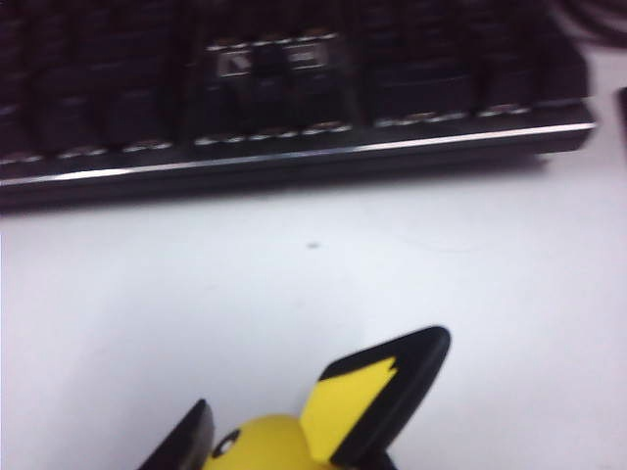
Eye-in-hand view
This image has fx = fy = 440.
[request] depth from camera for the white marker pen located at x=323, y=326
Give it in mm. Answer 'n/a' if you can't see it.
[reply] n/a
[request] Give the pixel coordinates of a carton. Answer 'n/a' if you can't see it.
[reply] n/a
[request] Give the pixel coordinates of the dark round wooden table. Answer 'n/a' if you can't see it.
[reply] n/a
